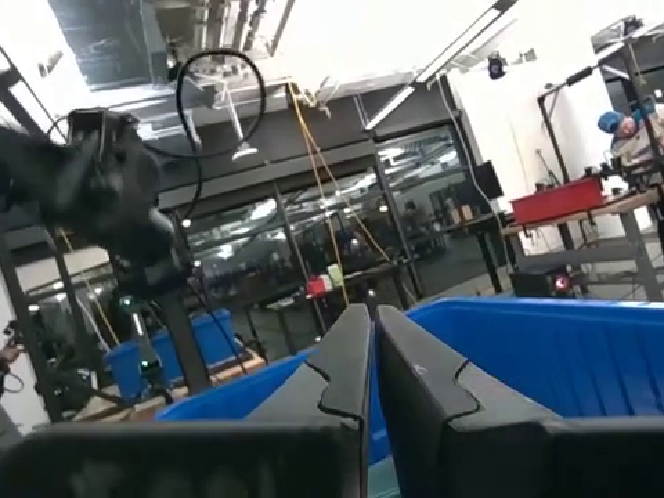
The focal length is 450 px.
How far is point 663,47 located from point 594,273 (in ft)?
10.677

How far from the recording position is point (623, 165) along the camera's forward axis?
3.185 metres

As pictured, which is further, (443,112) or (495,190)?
(443,112)

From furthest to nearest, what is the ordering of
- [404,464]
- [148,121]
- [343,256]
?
[343,256] → [148,121] → [404,464]

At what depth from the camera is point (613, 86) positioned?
141.69 inches

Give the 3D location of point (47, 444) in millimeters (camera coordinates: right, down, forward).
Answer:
(-22, 15, 34)

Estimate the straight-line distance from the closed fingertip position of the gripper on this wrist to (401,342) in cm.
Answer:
2.6

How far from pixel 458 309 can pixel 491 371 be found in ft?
0.297

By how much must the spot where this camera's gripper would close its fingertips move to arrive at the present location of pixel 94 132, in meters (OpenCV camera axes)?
(-0.217, -0.119, 0.279)

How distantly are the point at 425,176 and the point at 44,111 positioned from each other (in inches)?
160.82

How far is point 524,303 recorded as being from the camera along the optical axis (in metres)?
0.484

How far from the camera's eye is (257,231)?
5.075 m

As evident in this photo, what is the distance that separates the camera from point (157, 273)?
0.482 metres

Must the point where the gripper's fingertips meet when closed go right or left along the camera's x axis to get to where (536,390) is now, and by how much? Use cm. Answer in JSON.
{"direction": "right", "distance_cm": 21.7}

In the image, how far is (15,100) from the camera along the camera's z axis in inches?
90.38

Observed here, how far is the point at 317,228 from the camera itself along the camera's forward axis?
17.006 ft

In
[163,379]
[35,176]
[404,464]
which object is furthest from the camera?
[163,379]

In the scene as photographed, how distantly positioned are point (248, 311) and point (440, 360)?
16.215ft

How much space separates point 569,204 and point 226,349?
8.716 feet

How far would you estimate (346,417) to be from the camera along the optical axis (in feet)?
0.194

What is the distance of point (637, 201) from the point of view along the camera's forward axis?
9.553 ft

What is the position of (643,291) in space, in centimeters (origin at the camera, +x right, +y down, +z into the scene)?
(221.2, 29.8, 313.3)

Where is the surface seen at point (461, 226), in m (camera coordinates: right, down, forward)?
(1.238, -0.220, 4.296)

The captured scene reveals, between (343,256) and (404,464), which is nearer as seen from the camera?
(404,464)

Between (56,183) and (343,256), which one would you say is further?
(343,256)

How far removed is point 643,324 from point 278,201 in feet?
16.188

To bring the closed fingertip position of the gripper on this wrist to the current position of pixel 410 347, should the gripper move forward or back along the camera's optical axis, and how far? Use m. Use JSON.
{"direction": "back", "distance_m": 0.029}
